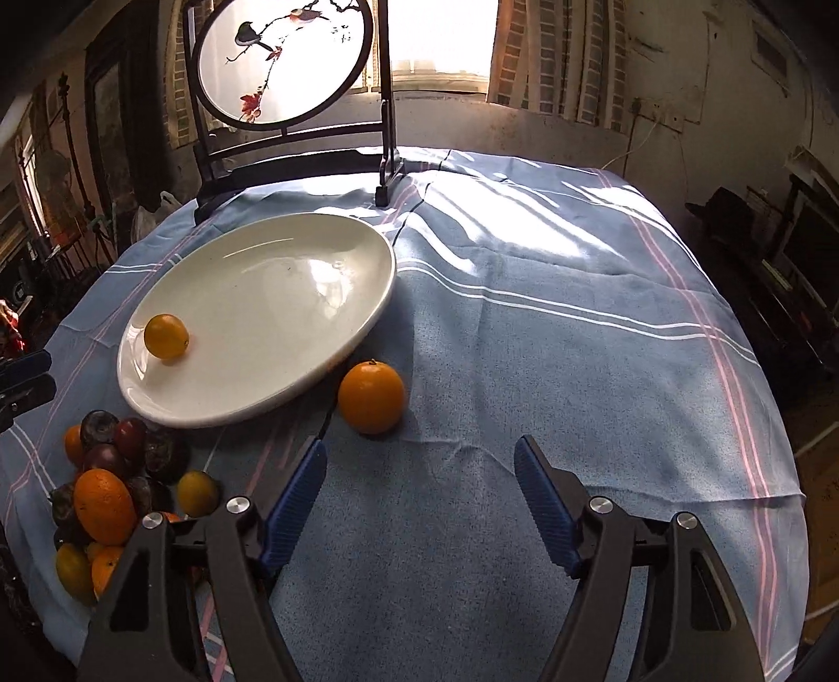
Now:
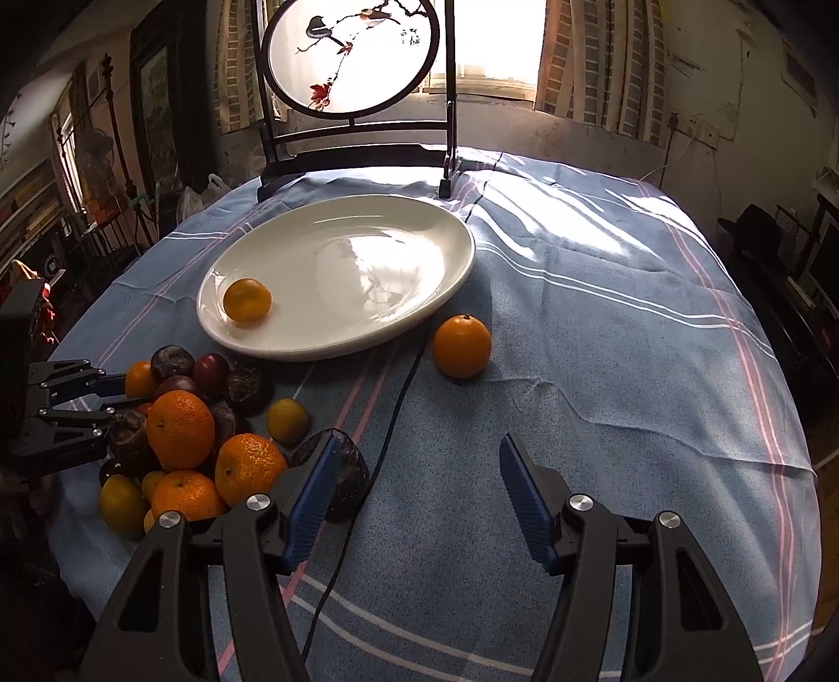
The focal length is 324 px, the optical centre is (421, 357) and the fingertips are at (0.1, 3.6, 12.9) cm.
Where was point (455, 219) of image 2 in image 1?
[380, 236]
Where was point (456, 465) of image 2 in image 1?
[367, 546]
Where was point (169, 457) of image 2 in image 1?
[98, 535]
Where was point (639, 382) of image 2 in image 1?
[595, 421]
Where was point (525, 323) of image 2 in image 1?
[450, 365]
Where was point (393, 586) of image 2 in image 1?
[305, 671]
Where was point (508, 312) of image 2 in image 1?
[431, 352]
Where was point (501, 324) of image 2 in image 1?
[422, 369]
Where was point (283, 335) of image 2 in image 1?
[197, 390]
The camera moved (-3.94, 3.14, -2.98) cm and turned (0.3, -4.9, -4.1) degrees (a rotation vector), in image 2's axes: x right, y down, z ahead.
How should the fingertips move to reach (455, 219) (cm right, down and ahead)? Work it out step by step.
Same point in image 1: (380, 236)
Lens distortion: too large to triangulate
Depth by eye ~ 29.5 cm
Right of the camera ~ 3.3 cm
Down from the camera ~ -13.5 cm
From the fingertips = (right, down, depth) - fingertips = (3.3, -13.5, 29.5) - (0.1, 3.6, 12.9) = (3.2, -17.1, 16.6) cm
Would closing now pinch that exact spot? no
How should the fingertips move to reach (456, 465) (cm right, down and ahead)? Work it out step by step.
Same point in image 1: (367, 546)
Lens distortion: too large to triangulate
Depth by eye ~ 16.2 cm
Right of the camera ~ 1.8 cm
Down from the camera ~ 5.6 cm
From the fingertips = (right, down, depth) - fingertips = (1.8, 5.6, 16.2) - (0.1, 3.6, 12.9) = (1.7, 2.0, 3.3) cm
Would closing now pinch that exact spot? no
